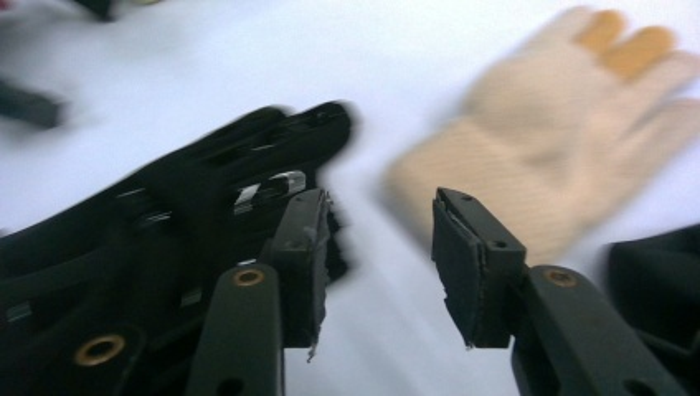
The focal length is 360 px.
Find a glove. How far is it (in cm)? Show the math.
Pixel: (570, 129)
Edges: (485, 73), (616, 206)
Apparent size = √((616 − 485)² + (206 − 73)²) = 187 px
Actual size ≈ 8.5 cm
Depth = focal length × actual size / apparent size = 360 × 8.5 / 187 = 16.4 cm
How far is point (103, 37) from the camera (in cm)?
23.3
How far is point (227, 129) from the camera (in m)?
0.193
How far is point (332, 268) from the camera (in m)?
0.158
